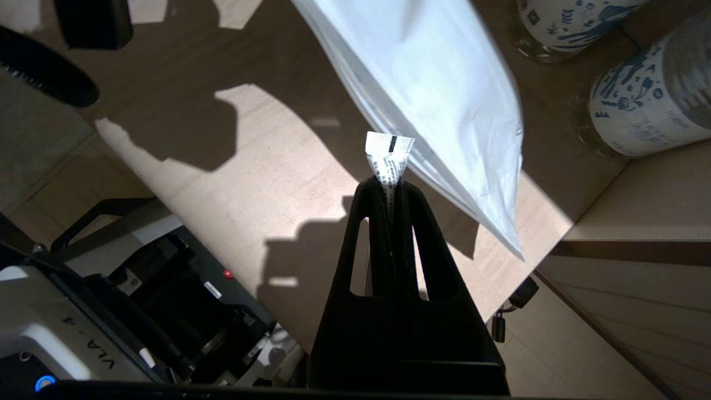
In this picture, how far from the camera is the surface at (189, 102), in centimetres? 25.5 centimetres
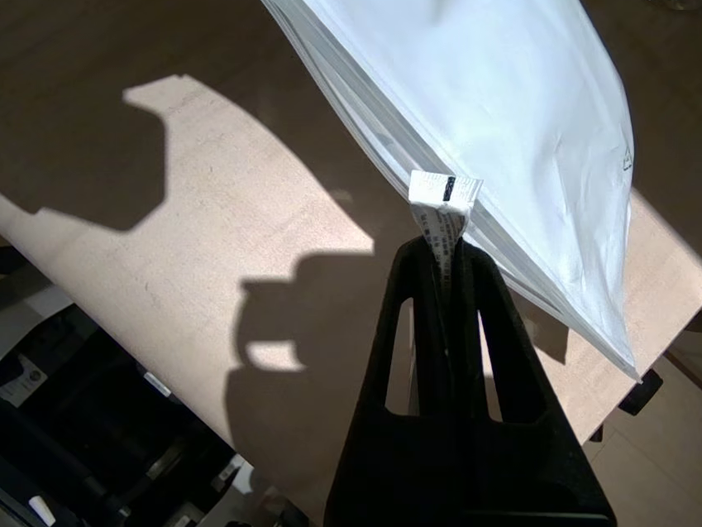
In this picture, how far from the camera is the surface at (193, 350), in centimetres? 22.6 centimetres
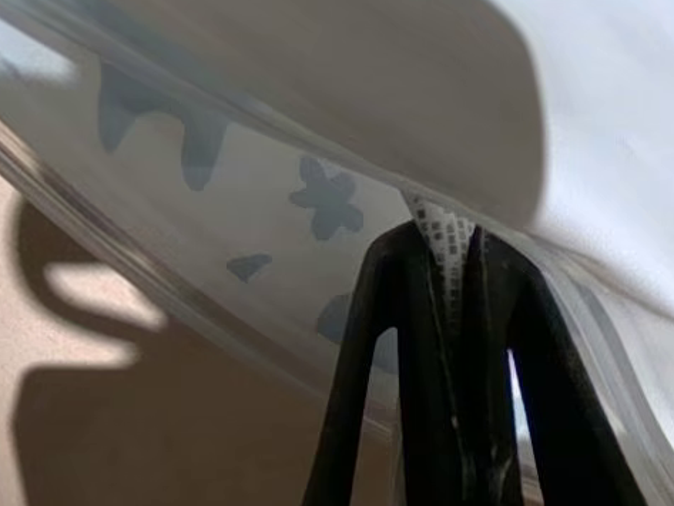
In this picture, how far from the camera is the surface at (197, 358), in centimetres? 19.2 centimetres
